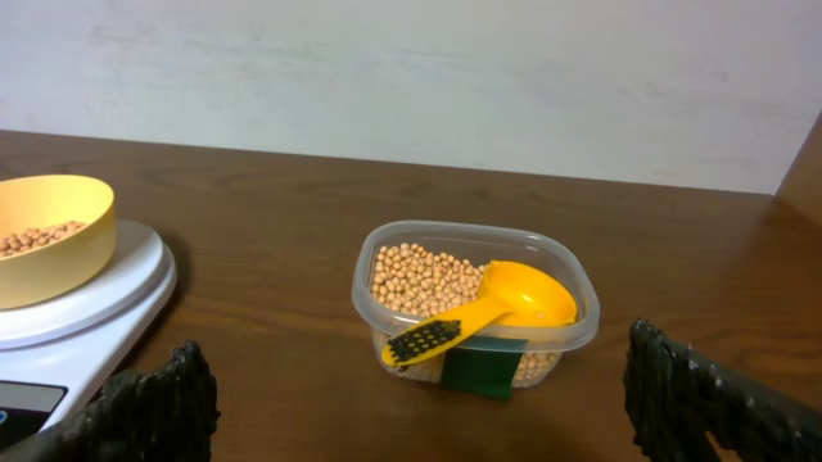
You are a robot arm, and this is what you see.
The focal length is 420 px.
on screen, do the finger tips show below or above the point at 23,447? In the camera image, the finger tips are above the point at 23,447.
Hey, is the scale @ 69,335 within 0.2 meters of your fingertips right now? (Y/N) N
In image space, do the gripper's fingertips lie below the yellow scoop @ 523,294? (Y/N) Y.
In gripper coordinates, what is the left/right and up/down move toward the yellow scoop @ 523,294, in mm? Move the gripper 82 millimeters right and 95 millimeters down.
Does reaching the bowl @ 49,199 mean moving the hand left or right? Left, as far as I can tell.
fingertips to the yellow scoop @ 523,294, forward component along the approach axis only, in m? 0.180 meters.
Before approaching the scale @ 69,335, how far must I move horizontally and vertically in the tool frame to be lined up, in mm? To line the gripper up with the scale @ 69,335 in its own frame, it should move 223 millimeters left and 106 millimeters down.
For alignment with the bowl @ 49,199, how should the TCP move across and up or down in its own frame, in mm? To line the gripper up with the bowl @ 49,199 in its own frame, it should move 281 millimeters left and 42 millimeters down.
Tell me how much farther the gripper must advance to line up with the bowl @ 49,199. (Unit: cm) That'd be 22.9 centimeters.
